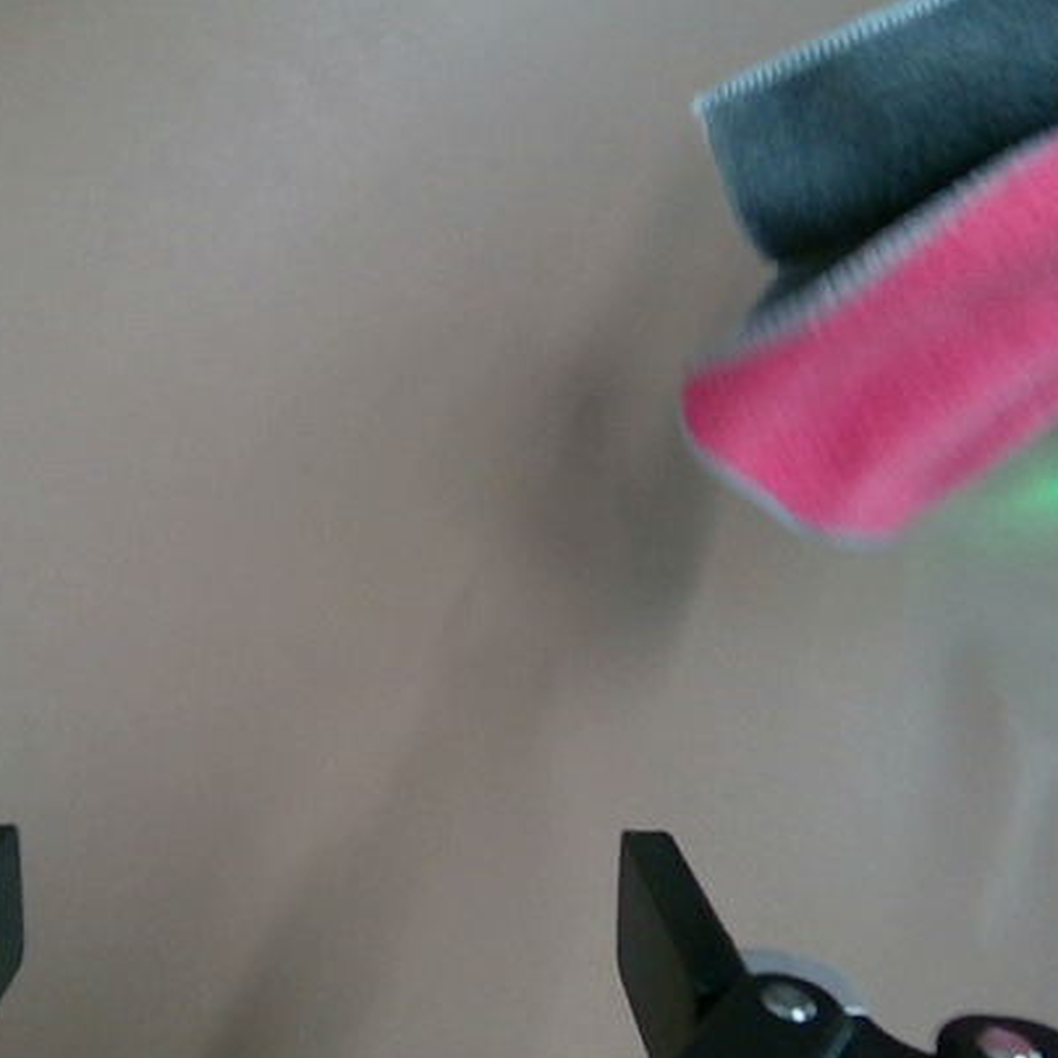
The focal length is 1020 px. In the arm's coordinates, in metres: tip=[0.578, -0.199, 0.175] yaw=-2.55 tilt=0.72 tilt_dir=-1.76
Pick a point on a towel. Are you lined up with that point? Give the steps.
Towel: pixel (923, 354)
Where the gripper would land, going straight down: (49, 877)
Gap right in the image ≈ 0.169 m
Gap up in the image ≈ 0.126 m
Image right, in the arm's axes = (cos(yaw), sin(yaw)) = (cos(-2.55), sin(-2.55)) = (-0.830, -0.558)
Image up, in the arm's axes = (-sin(yaw), cos(yaw)) = (0.558, -0.830)
Move = gap right × image right + gap up × image up = 0.169 × (-0.830, -0.558) + 0.126 × (0.558, -0.830) = (-0.070, -0.199) m
Target = tip + move = (0.578, -0.199) + (-0.070, -0.199) = (0.508, -0.398) m
Length of the move = √((-0.070)² + (-0.199)²) = 0.211 m
Lined up (within 0.02 m)? 0.211 ≥ 0.02, so no
